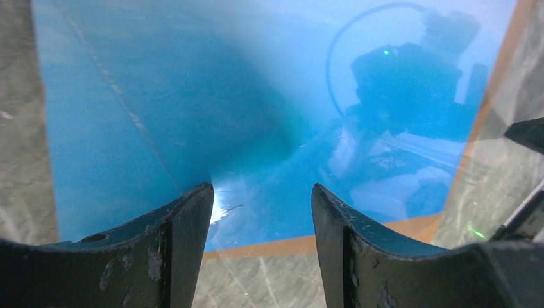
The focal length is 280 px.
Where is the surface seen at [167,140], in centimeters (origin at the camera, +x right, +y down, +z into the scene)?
(-5.1, -0.8, 13.5)

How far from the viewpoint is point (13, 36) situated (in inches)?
4.02

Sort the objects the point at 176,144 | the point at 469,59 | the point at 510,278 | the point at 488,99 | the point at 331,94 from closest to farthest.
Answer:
the point at 510,278, the point at 176,144, the point at 331,94, the point at 469,59, the point at 488,99

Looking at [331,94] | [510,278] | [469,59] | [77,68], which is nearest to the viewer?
[510,278]

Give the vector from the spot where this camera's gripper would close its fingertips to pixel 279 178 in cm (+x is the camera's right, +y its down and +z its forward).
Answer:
(1.1, -0.3, 2.3)

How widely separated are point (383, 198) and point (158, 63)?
0.189 metres

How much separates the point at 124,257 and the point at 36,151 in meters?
0.089

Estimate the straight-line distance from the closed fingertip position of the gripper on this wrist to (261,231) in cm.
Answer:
4.5

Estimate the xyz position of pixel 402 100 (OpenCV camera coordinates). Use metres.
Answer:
(0.094, -0.039, 0.196)

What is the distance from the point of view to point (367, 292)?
0.064 metres

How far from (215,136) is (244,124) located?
1.7cm

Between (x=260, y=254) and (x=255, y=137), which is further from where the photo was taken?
(x=260, y=254)

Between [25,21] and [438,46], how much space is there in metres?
0.231

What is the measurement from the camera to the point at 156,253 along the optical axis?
7.9cm

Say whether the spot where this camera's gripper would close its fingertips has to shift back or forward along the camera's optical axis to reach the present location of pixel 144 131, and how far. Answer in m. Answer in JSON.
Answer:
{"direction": "back", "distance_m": 0.020}

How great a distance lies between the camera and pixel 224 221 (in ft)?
0.546

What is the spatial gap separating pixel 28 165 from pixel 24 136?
13 millimetres

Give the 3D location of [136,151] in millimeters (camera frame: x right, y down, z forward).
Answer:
(-64, -2, 131)

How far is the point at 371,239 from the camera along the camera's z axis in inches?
2.98

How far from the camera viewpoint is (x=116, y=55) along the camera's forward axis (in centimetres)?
11.4

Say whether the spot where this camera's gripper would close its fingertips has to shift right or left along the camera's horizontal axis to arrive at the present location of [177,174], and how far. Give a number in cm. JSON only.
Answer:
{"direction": "left", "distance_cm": 4.3}

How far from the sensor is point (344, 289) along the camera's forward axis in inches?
3.24

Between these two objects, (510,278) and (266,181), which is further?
(266,181)

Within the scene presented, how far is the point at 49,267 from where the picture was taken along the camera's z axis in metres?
0.045

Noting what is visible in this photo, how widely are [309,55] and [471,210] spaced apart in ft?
0.914

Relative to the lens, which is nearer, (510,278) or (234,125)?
(510,278)

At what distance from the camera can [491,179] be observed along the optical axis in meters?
0.303
